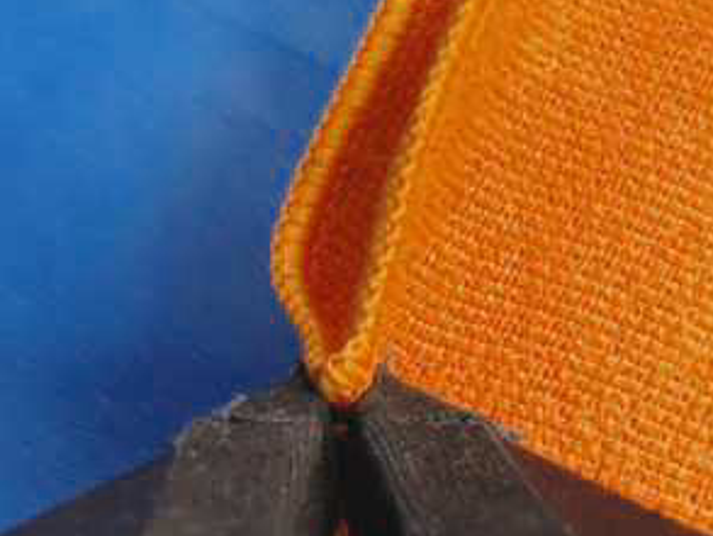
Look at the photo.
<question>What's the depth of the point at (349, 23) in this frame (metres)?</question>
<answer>0.20m.</answer>
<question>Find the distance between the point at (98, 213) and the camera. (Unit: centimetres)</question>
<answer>19cm.</answer>
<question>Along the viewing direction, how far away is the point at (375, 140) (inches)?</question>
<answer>7in.</answer>
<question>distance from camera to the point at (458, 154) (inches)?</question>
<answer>7in.</answer>
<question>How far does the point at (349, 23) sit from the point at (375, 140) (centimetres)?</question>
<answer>3cm.</answer>
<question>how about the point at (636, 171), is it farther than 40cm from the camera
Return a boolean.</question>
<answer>False</answer>
